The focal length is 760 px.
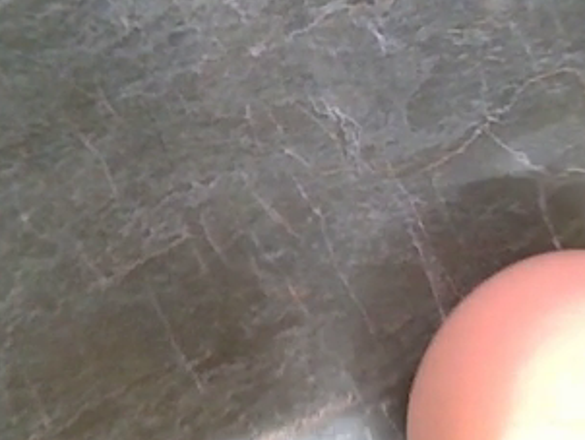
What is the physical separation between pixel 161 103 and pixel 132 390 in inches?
1.49

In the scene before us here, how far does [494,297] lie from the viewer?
10.4cm

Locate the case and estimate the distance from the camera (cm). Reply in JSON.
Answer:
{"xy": [564, 411], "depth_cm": 9.6}

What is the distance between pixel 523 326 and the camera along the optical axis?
3.84 inches

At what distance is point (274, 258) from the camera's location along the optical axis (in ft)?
0.344

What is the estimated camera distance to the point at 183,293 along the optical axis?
0.335 feet

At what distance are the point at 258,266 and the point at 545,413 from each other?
0.043 meters

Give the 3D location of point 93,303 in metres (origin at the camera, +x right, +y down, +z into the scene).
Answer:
(-0.025, 0.011, 0.099)

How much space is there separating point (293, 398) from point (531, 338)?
35 millimetres

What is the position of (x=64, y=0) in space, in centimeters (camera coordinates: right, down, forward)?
(-2.6, -2.5, 9.4)

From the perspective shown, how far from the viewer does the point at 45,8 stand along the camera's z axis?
93 millimetres

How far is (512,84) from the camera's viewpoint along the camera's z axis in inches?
4.36

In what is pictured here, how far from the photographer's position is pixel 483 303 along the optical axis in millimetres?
105

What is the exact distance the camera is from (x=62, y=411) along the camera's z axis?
0.100 metres

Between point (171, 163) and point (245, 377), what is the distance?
3.1 cm
